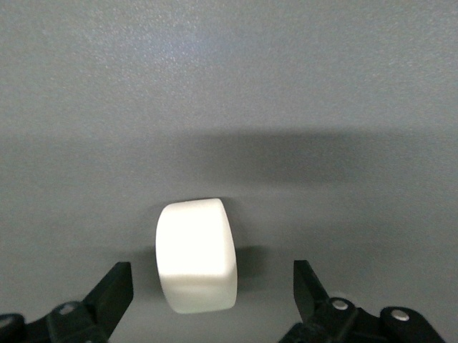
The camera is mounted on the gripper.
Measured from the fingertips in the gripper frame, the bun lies zero inches left, one inch up and one inch back.
